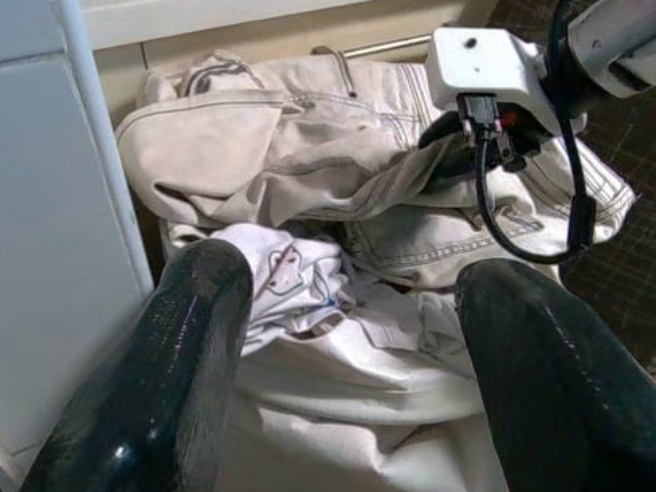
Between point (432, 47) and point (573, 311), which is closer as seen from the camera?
point (573, 311)

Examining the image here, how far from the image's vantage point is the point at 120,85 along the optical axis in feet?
1.52

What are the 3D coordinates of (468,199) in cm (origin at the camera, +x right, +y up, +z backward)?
(10.0, 3.4, -39.4)

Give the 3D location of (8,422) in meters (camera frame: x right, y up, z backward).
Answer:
(-0.205, -0.114, -0.345)

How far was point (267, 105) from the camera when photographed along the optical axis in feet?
1.52

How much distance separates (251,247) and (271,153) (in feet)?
0.40

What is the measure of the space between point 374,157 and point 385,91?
159 millimetres

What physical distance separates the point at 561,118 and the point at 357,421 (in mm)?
213

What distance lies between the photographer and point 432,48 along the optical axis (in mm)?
317

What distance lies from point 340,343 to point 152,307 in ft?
0.80

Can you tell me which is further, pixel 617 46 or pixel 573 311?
pixel 617 46

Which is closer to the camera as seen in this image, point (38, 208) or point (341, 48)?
point (38, 208)

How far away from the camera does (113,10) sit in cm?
42.3

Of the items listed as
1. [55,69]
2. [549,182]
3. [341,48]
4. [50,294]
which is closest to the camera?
[55,69]

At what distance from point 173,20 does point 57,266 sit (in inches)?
10.29

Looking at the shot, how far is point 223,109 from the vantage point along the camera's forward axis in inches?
17.45

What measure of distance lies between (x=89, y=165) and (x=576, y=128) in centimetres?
28.2

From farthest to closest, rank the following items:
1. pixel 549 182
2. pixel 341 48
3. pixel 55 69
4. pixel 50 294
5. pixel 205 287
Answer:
pixel 341 48 > pixel 549 182 > pixel 50 294 > pixel 55 69 > pixel 205 287

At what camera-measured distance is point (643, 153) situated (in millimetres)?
524

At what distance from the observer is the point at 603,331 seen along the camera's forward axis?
7.4cm

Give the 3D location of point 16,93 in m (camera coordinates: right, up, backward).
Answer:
(-0.136, 0.067, -0.231)

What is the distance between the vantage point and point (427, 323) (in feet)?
1.12

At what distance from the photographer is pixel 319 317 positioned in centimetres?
31.7
